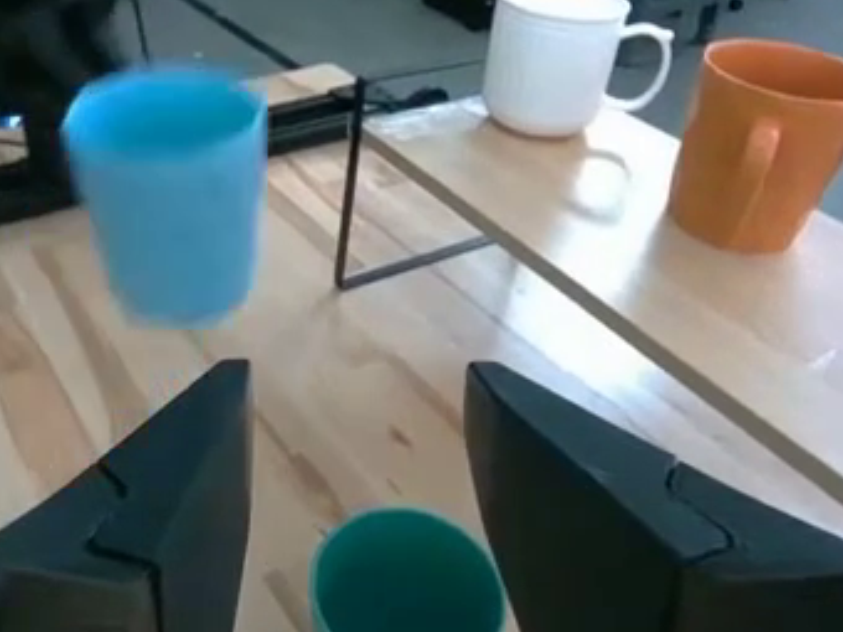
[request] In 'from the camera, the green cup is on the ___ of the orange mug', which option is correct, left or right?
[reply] left
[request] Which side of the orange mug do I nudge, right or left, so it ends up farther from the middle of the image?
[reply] left
